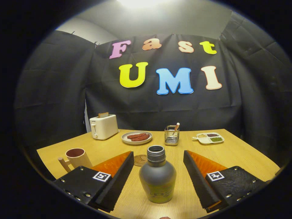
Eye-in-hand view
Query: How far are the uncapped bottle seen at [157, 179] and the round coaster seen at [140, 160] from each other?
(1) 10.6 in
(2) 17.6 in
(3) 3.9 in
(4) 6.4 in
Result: 1
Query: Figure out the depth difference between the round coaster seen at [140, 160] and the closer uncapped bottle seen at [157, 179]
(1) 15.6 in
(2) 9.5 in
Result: 2
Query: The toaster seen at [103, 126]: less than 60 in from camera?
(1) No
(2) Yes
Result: 2
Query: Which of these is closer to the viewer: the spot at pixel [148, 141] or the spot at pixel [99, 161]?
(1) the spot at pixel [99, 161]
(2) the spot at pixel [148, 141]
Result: 1
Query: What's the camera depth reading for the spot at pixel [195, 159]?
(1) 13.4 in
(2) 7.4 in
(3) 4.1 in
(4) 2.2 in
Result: 3
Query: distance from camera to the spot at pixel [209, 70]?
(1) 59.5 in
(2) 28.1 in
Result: 2
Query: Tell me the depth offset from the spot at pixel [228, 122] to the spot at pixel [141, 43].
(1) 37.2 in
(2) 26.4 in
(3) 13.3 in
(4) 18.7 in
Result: 3
